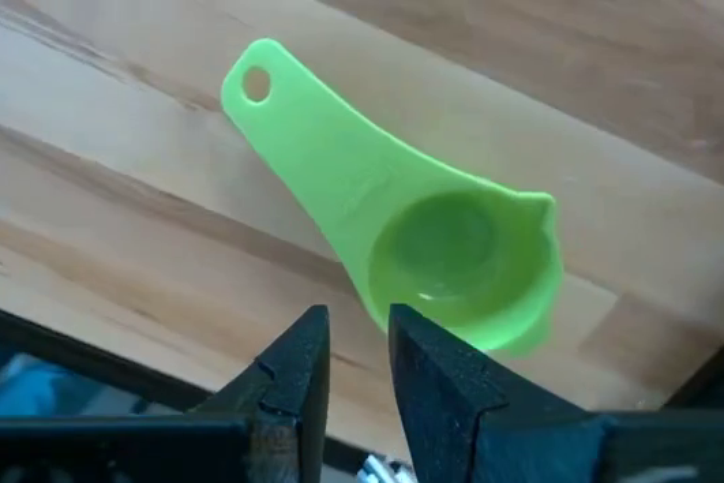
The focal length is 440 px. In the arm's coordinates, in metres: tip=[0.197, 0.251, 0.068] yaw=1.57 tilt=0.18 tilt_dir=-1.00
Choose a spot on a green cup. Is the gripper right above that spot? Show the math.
Green cup: pixel (423, 232)
Spot straight below the gripper: (374, 245)
Offset right in the picture ≈ 0.016 m
Offset up in the picture ≈ 0.002 m
Picture right, in the arm's axes = (cos(yaw), sin(yaw)) = (cos(1.57), sin(1.57)) = (0.001, 1.000)
Picture up, in the arm's axes = (-sin(yaw), cos(yaw)) = (-1.000, 0.001)
Move = offset right × picture right + offset up × picture up = 0.016 × (0.001, 1.000) + 0.002 × (-1.000, 0.001) = (-0.002, 0.016) m
Target = tip + move = (0.197, 0.251) + (-0.002, 0.016) = (0.195, 0.267) m
Distance to move = √((-0.002)² + 0.016²) = 0.016 m
Lined up (within 0.02 m)? 0.016 < 0.02, so yes
